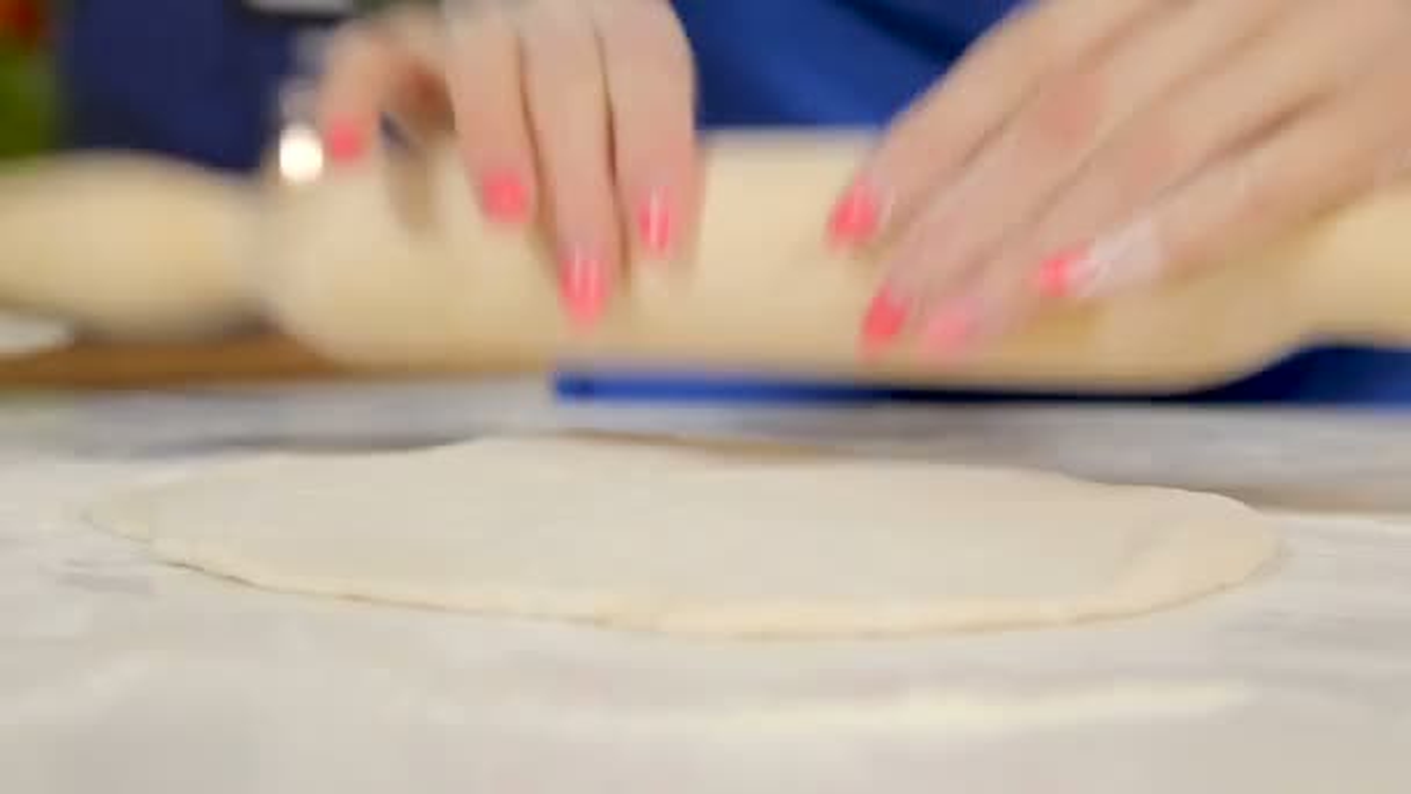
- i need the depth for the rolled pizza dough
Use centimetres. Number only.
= 50.1
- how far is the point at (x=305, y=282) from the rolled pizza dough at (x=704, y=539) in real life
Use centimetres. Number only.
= 13.1
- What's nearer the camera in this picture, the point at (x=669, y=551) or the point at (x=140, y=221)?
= point at (x=669, y=551)
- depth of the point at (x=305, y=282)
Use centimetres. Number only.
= 58.1
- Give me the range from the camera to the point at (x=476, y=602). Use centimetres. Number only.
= 47.7
